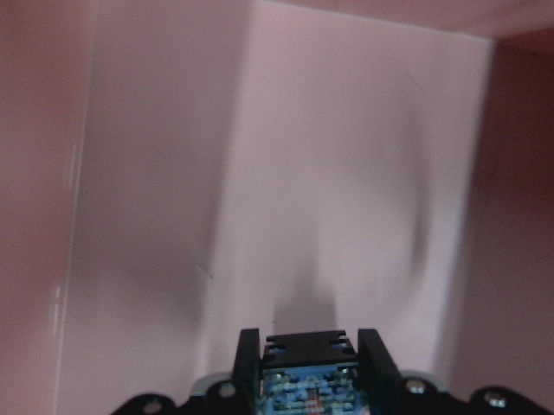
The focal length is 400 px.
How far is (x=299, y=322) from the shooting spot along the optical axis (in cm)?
16.7

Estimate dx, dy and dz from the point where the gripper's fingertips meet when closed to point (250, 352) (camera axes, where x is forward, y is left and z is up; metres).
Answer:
(-0.023, 0.022, 0.009)

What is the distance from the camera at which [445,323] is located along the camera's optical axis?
16.8cm

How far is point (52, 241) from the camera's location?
0.502ft

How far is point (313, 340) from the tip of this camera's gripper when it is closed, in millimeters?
9

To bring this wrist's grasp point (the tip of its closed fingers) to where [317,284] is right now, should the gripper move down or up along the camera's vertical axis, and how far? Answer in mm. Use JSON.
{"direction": "up", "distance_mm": 27}

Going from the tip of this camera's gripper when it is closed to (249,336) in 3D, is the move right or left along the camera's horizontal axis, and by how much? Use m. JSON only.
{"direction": "left", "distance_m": 0.023}

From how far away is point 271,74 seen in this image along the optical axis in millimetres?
157

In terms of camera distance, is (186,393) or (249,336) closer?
(249,336)

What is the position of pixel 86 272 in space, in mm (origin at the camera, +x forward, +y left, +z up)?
(163, 78, -26)

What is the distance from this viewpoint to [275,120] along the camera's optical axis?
159 mm

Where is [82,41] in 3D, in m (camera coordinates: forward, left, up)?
(0.151, 0.074, 0.063)

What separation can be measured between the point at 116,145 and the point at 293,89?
0.073 m

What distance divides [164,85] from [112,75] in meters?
0.020

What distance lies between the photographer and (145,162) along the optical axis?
0.522 ft

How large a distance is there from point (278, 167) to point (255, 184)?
0.011 meters

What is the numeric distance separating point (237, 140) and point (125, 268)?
0.069m

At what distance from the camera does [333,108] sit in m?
0.159

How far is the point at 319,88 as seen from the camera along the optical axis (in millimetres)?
158

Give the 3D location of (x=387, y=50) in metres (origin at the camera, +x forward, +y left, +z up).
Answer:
(0.157, -0.043, 0.062)

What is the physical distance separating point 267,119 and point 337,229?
5.2cm

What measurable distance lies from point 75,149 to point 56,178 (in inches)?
0.55

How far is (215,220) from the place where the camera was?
16.2 cm
